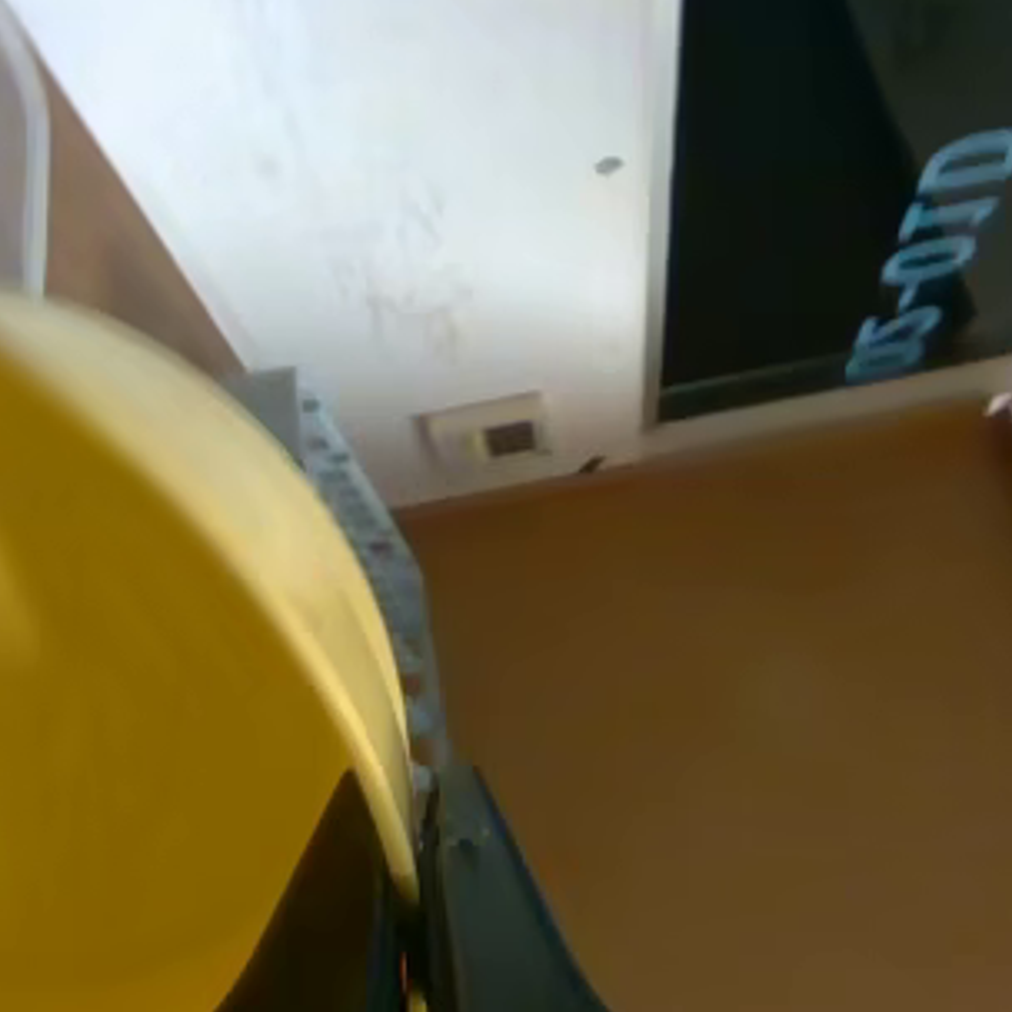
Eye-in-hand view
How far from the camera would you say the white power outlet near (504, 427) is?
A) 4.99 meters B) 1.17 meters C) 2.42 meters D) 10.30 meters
B)
